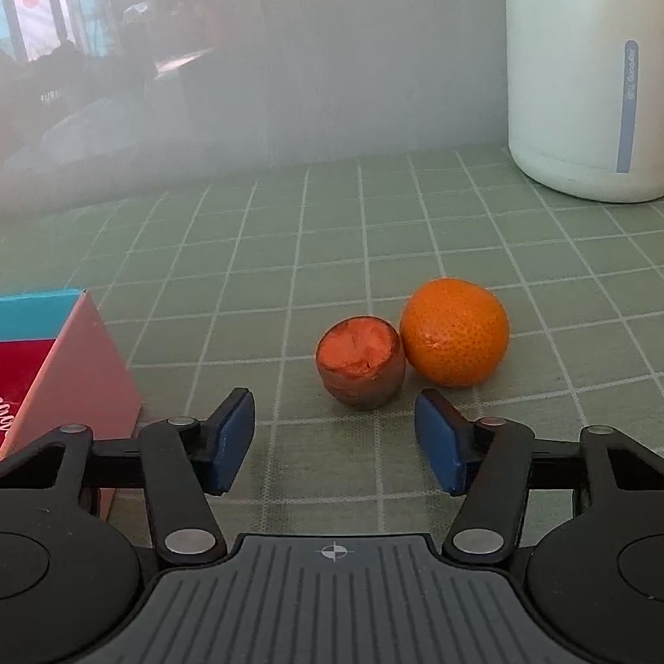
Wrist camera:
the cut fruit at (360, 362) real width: 3.0 cm
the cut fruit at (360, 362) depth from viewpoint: 16.0 cm
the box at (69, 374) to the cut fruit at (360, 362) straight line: 9.5 cm
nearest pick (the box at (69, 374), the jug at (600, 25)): The box
